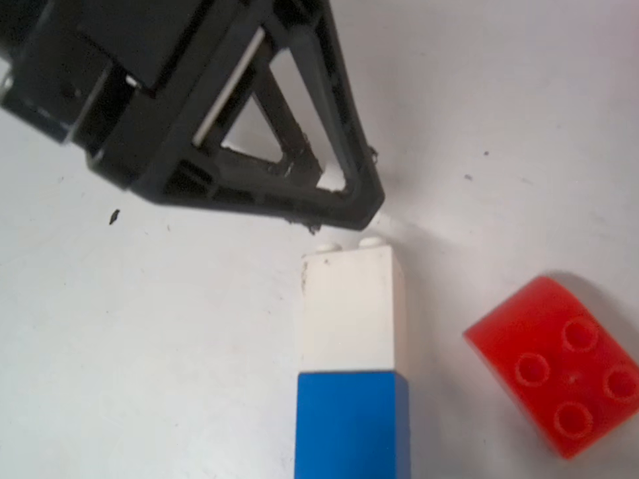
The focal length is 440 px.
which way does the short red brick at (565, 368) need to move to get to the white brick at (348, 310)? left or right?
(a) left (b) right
(a) left
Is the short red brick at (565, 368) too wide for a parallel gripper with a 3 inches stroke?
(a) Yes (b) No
(b) No
